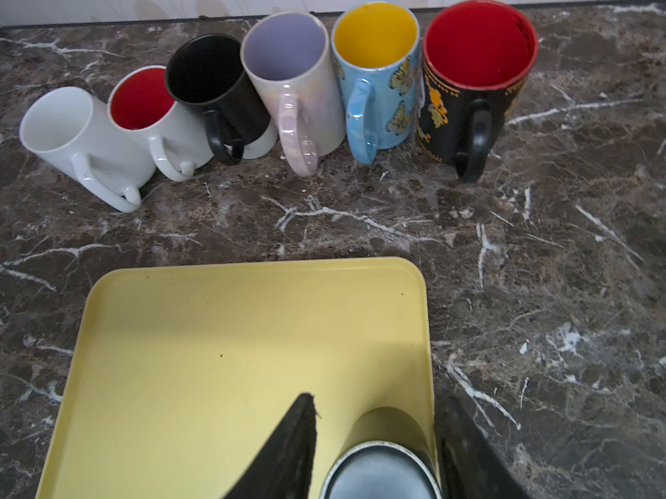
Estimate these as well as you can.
Query: Is the part of the yellow tray near x=205, y=344 lost if only the right half of the frame is kept?
Result: Yes.
Query: If this photo were flipped left-to-right, on which side would the white mug near x=177, y=139 appear, right or left?
Result: Right.
